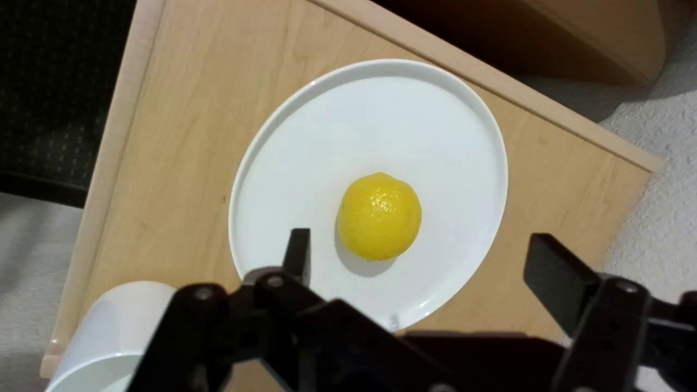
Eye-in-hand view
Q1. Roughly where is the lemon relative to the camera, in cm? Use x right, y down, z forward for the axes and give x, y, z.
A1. (2.2, 1.6, 30.7)

